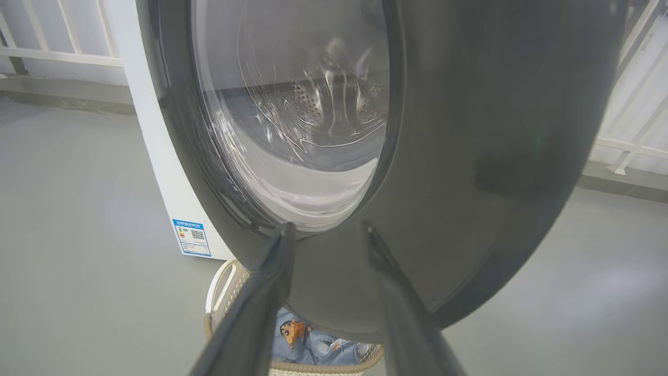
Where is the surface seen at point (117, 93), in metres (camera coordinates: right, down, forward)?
(-0.967, -0.401, 1.116)

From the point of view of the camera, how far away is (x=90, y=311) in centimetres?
47.4

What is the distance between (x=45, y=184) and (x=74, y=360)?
63.0cm

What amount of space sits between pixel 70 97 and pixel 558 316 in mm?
1882

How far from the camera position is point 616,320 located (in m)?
0.611

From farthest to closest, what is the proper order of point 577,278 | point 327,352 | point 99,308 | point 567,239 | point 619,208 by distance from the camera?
point 619,208
point 567,239
point 577,278
point 99,308
point 327,352

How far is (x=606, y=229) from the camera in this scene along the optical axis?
37.05 inches

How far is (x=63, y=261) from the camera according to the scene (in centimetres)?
54.7

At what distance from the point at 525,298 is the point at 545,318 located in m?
0.056

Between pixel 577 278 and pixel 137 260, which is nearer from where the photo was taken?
pixel 137 260

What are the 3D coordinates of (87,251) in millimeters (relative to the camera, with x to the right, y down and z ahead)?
(-575, 159, 580)

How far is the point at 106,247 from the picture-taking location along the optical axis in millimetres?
599

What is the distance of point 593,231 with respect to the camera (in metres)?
0.918

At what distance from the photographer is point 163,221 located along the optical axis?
2.249 ft

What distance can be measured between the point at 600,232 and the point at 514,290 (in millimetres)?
597

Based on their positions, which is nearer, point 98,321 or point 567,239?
point 98,321

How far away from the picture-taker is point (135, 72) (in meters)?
0.363

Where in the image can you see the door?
[469,157]
